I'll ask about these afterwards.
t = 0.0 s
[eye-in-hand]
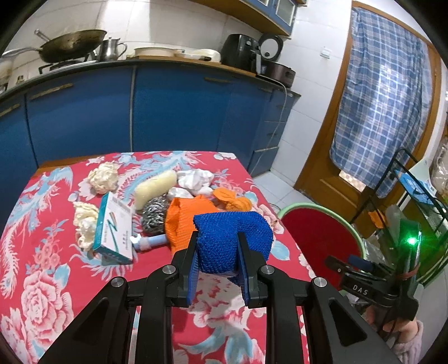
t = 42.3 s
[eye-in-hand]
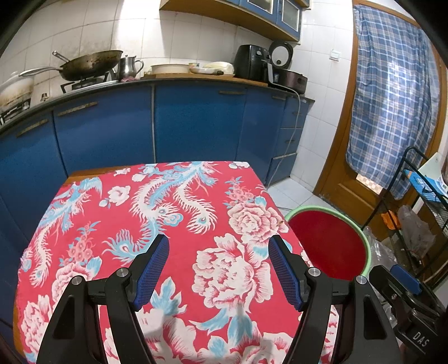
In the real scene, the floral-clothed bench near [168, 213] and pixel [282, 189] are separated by 1277mm, point to point.
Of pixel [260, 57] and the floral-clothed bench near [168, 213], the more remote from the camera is pixel [260, 57].
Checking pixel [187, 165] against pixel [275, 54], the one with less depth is pixel [187, 165].
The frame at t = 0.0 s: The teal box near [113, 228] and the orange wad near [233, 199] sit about 188mm from each other.
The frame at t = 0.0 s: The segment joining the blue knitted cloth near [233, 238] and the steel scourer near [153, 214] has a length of 145mm.
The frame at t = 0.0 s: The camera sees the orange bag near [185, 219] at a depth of 199mm.
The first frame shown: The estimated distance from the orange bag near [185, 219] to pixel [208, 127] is 689mm.
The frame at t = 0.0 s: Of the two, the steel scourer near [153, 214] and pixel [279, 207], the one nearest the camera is the steel scourer near [153, 214].
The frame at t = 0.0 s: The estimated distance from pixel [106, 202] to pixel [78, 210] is 47mm.
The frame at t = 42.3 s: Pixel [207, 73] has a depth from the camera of 726mm.
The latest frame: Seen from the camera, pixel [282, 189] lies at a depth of 1431mm.
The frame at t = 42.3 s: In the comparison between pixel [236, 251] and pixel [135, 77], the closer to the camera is pixel [236, 251].
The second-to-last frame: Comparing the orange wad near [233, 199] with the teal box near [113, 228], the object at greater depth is the orange wad.
